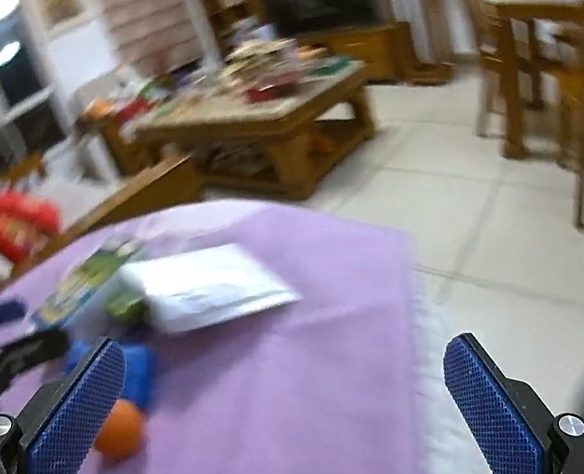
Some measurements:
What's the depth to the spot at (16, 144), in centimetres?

That's 282.7 centimetres.

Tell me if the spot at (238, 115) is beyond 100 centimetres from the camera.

yes

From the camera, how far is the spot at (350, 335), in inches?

About 9.3 inches from the camera.

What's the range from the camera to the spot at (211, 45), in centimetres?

Somewhere near 408.3 centimetres.

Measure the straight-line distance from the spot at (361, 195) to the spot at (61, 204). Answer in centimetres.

Close to 151.4 centimetres.

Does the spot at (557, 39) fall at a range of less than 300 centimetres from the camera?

yes

